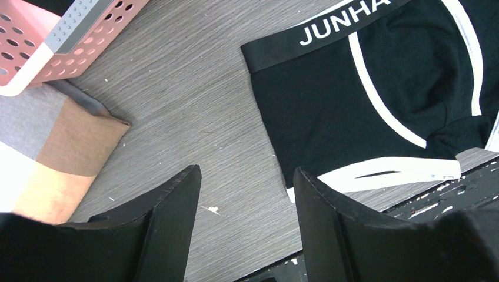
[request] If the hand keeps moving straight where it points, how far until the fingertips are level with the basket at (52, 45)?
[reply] Close to 8.8 centimetres.
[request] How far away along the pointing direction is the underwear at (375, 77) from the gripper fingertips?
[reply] 14.5 centimetres forward.
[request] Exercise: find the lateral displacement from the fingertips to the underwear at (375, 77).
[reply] I'd say 13.8 centimetres right.
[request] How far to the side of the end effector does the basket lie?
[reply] 14.0 centimetres left or so.
